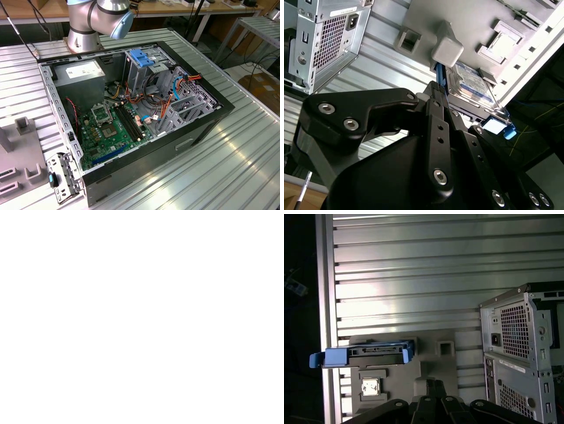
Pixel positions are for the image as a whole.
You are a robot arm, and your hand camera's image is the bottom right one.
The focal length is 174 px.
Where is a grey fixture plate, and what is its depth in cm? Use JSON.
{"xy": [435, 365], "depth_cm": 35.9}
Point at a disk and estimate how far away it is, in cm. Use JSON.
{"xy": [363, 353], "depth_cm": 20.9}
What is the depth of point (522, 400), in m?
0.228
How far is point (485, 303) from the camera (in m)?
0.336
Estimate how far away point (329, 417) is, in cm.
35.3
